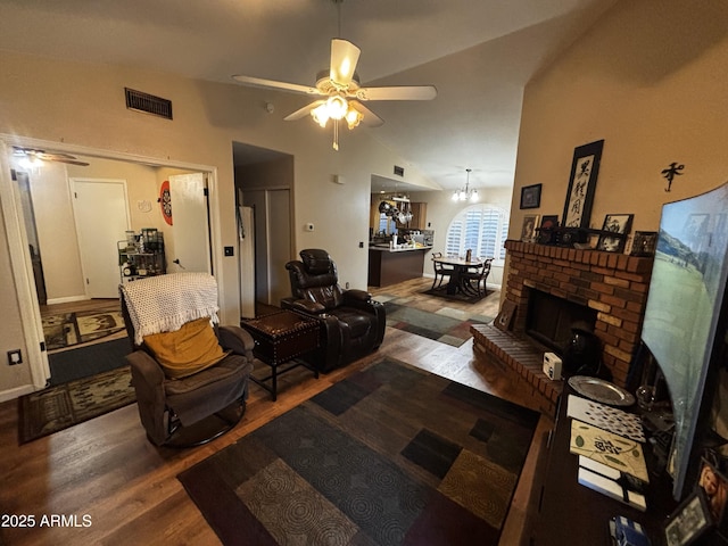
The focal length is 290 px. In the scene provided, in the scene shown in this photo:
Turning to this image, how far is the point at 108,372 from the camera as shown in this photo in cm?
271

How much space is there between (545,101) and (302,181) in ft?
9.75

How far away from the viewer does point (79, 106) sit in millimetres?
2266

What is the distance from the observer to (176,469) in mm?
1712

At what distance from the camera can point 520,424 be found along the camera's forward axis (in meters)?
2.16

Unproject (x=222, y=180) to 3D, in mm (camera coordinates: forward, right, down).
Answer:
(3236, -1583, -1037)

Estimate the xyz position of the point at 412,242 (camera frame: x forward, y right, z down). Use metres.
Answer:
(7.70, 1.29, -0.80)

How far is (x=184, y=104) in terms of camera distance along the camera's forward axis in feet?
9.37

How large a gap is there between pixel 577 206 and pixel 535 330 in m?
1.29

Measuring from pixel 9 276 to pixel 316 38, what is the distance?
3001 millimetres

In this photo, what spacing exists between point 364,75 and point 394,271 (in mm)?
4341

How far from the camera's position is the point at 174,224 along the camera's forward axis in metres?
3.78

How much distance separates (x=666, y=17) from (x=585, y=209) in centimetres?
123

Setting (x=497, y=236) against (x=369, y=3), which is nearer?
(x=369, y=3)

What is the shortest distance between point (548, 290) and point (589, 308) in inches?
14.3

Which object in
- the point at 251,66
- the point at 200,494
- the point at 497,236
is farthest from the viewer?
the point at 497,236

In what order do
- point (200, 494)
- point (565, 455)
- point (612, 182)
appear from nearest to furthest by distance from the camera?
point (565, 455) → point (200, 494) → point (612, 182)

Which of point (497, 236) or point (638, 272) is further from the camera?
point (497, 236)

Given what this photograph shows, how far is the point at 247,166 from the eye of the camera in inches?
191

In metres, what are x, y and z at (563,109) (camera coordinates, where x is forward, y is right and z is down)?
(2.67, 1.84, -1.50)

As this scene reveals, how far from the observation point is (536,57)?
272cm

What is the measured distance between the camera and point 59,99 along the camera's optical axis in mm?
2182

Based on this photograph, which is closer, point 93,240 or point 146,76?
point 146,76
